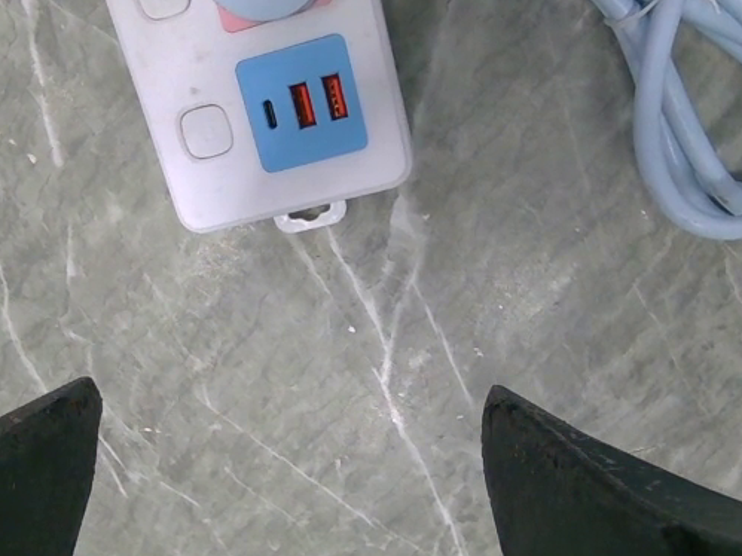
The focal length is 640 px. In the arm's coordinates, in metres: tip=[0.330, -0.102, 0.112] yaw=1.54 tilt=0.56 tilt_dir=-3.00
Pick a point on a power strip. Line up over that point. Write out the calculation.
Power strip: pixel (250, 33)
Spot straight below the gripper: (331, 277)
Gap right in the picture ≈ -0.022 m
Gap up in the picture ≈ 0.082 m
Picture right, in the arm's axes = (cos(yaw), sin(yaw)) = (cos(1.54), sin(1.54)) = (0.031, 1.000)
Picture up, in the arm's axes = (-sin(yaw), cos(yaw)) = (-1.000, 0.031)
Move = gap right × picture right + gap up × picture up = -0.022 × (0.031, 1.000) + 0.082 × (-1.000, 0.031) = (-0.083, -0.019) m
New position = tip + move = (0.330, -0.102) + (-0.083, -0.019) = (0.247, -0.121) m
Length of the move = √((-0.083)² + (-0.019)²) = 0.085 m
Lined up already (within 0.02 m)? 0.085 ≥ 0.02, so no
